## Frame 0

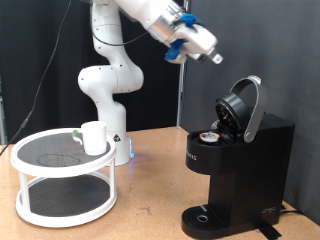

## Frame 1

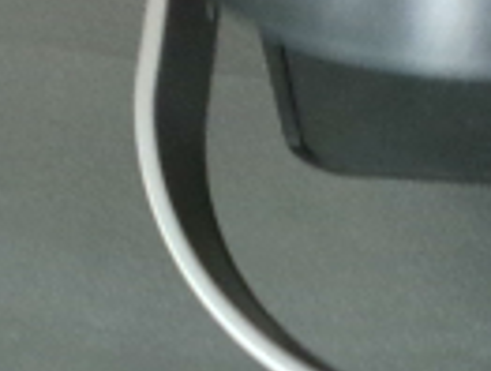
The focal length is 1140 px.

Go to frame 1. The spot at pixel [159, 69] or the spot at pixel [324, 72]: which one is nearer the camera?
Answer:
Between the spot at pixel [159, 69] and the spot at pixel [324, 72], the one closer to the camera is the spot at pixel [159, 69].
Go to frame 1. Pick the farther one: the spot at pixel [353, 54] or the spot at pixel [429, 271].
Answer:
Seen from the camera, of the spot at pixel [353, 54] and the spot at pixel [429, 271] the further one is the spot at pixel [429, 271].
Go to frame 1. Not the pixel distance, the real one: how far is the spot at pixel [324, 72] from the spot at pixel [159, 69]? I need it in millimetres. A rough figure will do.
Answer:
As the crow flies, the spot at pixel [324, 72] to the spot at pixel [159, 69] is 113 mm.
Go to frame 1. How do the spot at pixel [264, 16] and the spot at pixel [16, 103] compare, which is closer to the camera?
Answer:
Depth-wise, of the spot at pixel [264, 16] and the spot at pixel [16, 103], the nearer is the spot at pixel [264, 16].
